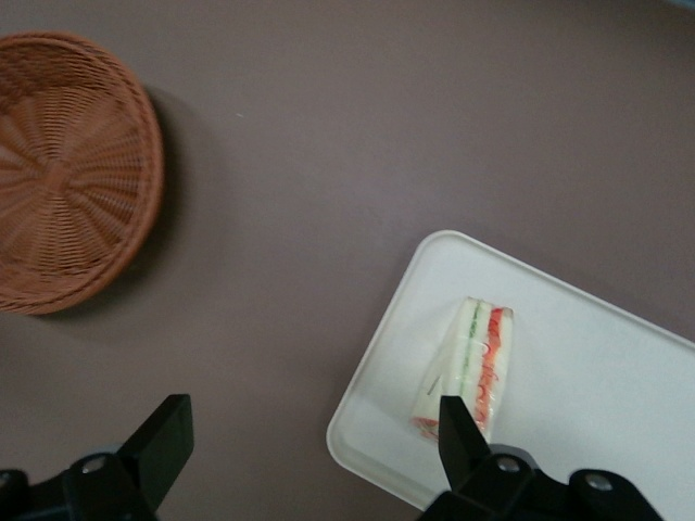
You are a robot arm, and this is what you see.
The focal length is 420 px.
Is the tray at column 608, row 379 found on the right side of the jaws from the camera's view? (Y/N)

Y

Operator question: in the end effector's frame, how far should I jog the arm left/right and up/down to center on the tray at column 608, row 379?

Right: 26.5 centimeters, down: 9.8 centimeters.

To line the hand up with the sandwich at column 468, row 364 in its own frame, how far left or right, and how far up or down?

Right: 11.6 centimeters, down: 6.5 centimeters.

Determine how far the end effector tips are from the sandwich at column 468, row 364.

Approximately 23.3 centimeters.

